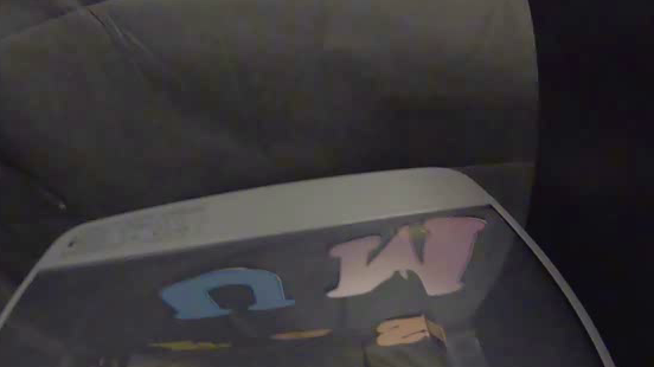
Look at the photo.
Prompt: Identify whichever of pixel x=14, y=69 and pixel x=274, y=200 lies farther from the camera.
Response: pixel x=14, y=69

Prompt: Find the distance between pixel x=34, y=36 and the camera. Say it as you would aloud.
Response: sixteen inches

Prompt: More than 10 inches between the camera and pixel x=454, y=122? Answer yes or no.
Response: yes

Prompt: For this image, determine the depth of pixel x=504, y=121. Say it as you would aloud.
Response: twenty-three inches

